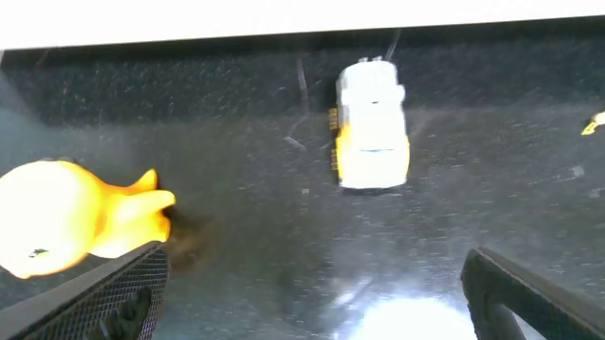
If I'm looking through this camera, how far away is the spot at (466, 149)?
0.311m
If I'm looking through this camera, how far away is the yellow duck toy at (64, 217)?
0.180m
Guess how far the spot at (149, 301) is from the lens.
0.089m
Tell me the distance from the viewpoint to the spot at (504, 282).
0.079m
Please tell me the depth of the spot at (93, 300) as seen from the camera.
0.067m
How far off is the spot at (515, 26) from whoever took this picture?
0.356m
